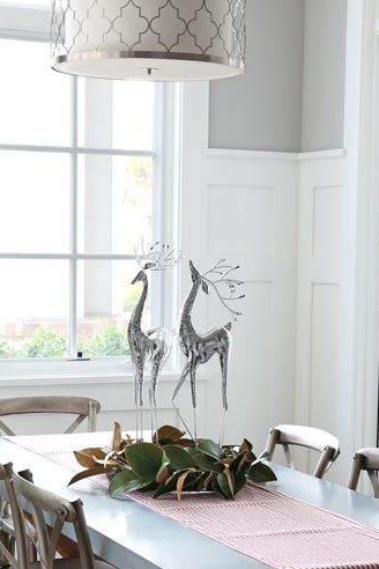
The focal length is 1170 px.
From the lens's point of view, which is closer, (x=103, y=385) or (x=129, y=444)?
(x=129, y=444)

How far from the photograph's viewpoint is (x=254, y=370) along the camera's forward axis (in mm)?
5747

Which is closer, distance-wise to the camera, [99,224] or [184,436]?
[184,436]

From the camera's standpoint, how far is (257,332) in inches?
227

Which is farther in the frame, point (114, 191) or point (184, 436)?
point (114, 191)

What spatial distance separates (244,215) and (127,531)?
302cm

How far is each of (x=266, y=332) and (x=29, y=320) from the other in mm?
1193

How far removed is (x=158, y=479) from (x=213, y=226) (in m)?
2.52

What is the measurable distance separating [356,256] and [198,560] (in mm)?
2887

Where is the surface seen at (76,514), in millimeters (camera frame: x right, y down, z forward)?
(-270, 549, 2778)

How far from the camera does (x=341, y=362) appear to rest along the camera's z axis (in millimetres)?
5411

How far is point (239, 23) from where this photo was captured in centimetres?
329

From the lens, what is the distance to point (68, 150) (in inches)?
213

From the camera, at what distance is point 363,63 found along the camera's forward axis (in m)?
5.33

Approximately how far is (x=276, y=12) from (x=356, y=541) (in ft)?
11.6

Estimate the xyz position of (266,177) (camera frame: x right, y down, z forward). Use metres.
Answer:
(0.38, -0.52, 5.76)

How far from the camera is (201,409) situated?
5.57 metres

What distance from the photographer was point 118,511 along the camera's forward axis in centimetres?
311

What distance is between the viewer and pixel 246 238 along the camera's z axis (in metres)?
5.74

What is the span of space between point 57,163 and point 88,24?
2252mm

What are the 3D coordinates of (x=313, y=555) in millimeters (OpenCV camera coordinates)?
(287, 627, 2666)
